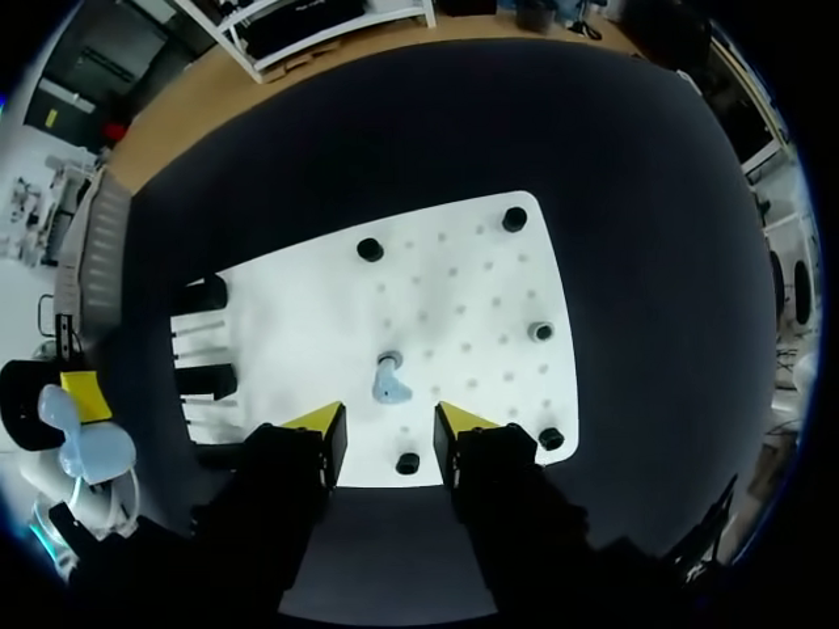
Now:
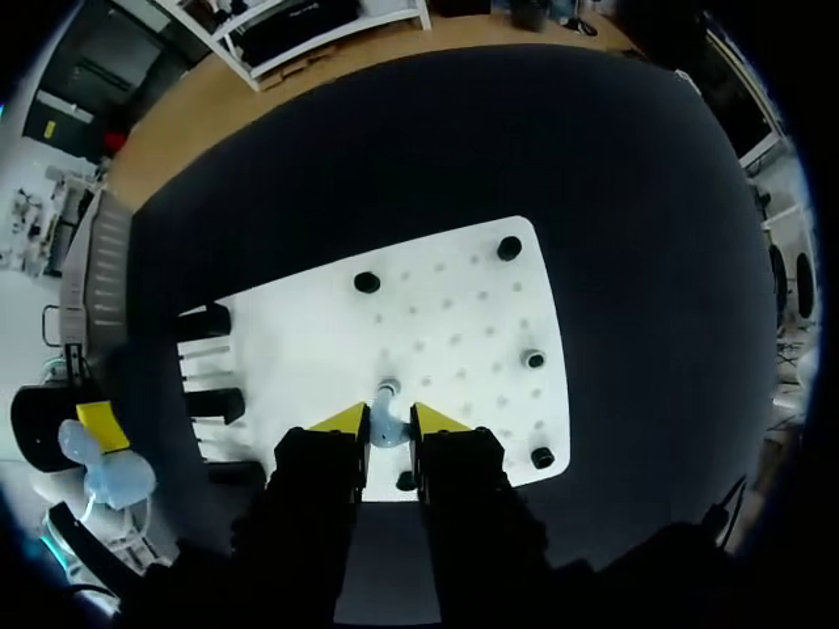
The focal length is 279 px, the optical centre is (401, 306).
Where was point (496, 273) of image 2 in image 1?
[501, 243]
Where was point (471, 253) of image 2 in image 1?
[476, 223]
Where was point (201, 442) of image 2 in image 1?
[190, 423]
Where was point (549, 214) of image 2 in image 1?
[554, 191]
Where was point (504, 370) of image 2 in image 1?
[510, 342]
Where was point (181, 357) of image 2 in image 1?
[173, 334]
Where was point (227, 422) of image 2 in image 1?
[216, 400]
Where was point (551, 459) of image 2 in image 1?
[560, 440]
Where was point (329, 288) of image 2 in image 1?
[331, 256]
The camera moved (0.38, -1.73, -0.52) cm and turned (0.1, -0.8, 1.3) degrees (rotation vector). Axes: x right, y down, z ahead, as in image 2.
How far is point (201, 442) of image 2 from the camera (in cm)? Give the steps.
In image 1: (190, 423)
Lens distortion: too large to triangulate
Estimated depth ≈ 18.6 cm
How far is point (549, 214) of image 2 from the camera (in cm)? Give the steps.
In image 1: (554, 191)
Lens distortion: too large to triangulate
Estimated depth ≈ 14.9 cm
